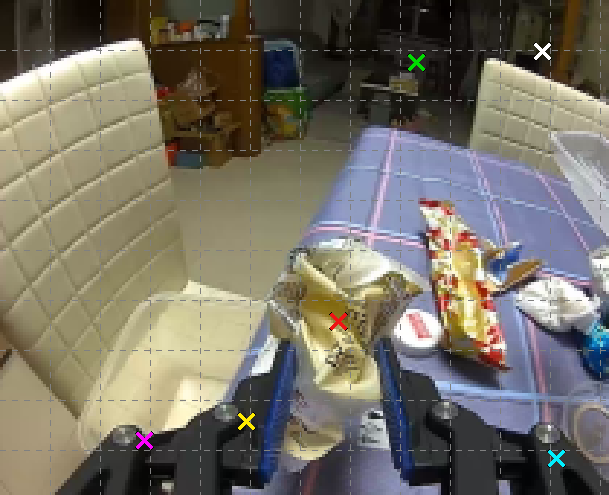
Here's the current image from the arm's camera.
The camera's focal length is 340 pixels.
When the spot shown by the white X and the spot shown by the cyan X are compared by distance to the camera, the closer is the spot shown by the cyan X.
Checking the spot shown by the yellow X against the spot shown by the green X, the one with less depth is the spot shown by the yellow X.
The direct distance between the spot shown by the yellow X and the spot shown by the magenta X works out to 2.6 centimeters.
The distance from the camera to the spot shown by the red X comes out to 10.9 centimeters.
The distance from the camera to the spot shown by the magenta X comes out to 6.5 centimeters.
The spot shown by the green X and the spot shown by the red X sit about 623.9 centimeters from each other.
